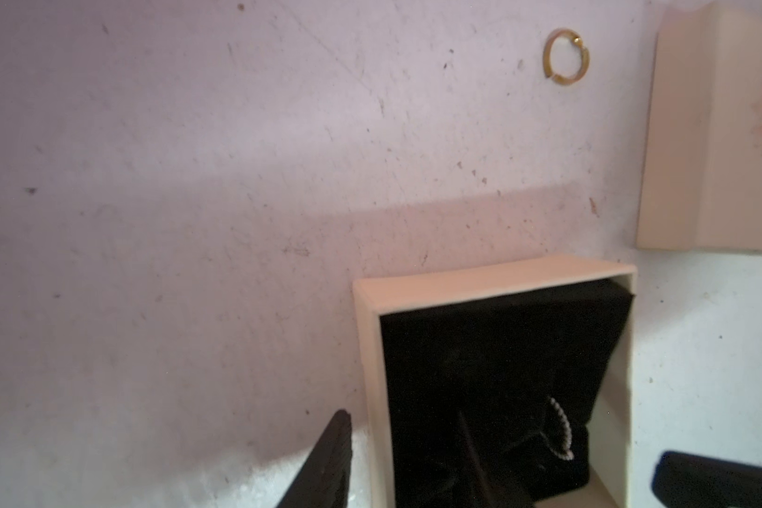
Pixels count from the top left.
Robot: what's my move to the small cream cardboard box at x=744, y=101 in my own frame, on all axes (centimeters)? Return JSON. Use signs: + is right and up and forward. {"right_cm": 13.3, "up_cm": 8.3, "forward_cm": 7.1}
